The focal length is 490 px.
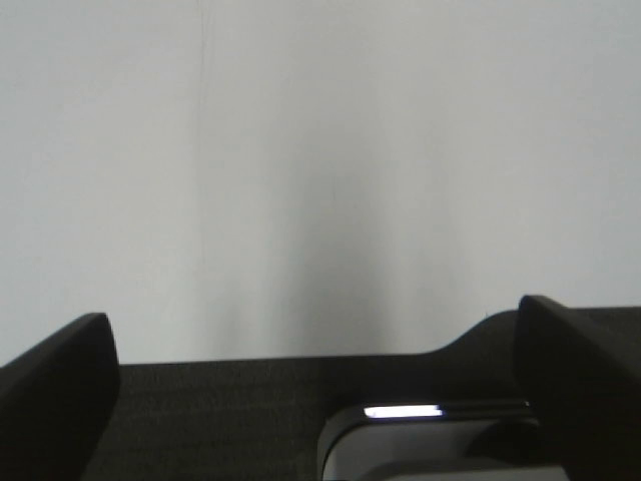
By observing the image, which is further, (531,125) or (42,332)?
(531,125)

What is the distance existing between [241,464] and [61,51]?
0.880ft

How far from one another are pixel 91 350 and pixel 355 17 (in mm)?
277

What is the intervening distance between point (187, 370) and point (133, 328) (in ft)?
0.130

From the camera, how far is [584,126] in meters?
0.325

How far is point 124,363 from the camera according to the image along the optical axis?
28.5cm

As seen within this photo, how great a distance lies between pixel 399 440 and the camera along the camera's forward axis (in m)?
0.281

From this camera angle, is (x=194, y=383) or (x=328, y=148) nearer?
(x=194, y=383)

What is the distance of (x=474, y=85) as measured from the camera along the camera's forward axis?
32.3 centimetres

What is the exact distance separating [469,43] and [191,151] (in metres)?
0.193

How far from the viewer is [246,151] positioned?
12.07 inches

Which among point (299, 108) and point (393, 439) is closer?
point (393, 439)

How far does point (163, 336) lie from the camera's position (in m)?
0.288

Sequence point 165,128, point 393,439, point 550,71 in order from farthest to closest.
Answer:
1. point 550,71
2. point 165,128
3. point 393,439

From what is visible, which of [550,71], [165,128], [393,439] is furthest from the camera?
[550,71]

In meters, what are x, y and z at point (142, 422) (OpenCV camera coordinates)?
(-0.099, 0.115, 0.282)

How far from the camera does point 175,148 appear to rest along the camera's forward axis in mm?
304

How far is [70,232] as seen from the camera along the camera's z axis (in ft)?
0.961

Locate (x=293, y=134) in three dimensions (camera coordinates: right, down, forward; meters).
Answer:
(-0.016, -0.053, 0.310)

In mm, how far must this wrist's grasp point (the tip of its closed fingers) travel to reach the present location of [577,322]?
57

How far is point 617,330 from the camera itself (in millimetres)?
310

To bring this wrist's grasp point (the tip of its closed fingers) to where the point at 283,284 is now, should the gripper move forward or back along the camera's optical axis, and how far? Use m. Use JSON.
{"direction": "forward", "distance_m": 0.177}

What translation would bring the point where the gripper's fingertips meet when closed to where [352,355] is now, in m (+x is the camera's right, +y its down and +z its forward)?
(0.020, 0.050, 0.174)

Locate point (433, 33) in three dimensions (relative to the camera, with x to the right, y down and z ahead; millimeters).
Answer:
(75, -121, 326)

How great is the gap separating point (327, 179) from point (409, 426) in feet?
0.498

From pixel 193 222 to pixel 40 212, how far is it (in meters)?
0.089

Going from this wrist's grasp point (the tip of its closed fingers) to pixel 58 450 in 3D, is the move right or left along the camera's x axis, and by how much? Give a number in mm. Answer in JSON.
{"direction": "left", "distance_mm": 50}
